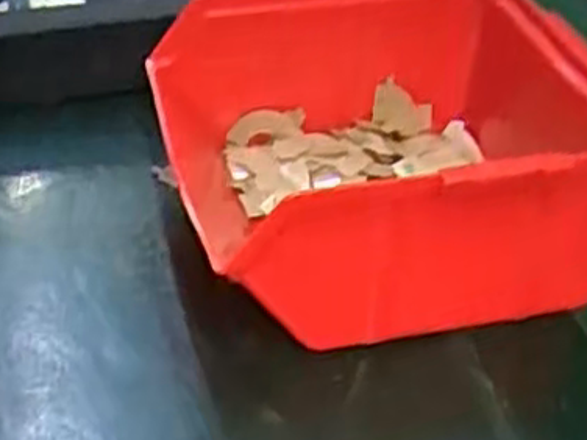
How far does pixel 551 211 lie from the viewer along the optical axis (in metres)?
0.281

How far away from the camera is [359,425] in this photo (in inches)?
11.24

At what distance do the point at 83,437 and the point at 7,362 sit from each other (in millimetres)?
34

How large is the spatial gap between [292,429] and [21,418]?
2.94 inches

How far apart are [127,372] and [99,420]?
0.063 feet

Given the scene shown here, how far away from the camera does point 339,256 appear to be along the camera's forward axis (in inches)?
10.63

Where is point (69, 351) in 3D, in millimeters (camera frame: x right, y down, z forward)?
(-65, 38, 289)

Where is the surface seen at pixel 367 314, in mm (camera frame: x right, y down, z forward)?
(21, 27, 291)

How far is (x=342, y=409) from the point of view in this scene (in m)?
0.290

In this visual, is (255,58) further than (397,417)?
Yes

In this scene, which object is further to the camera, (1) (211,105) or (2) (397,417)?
(1) (211,105)

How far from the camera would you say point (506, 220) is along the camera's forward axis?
0.278 m

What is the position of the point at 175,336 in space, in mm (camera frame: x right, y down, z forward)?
(-36, 35, 303)

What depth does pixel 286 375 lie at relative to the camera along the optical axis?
0.298 m

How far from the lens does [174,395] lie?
0.287 m

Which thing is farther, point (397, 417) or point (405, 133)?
point (405, 133)

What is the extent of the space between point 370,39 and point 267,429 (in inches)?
5.91

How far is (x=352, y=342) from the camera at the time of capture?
299 millimetres

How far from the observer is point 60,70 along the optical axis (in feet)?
1.265

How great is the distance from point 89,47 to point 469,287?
179 mm

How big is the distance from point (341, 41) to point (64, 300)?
0.134 metres
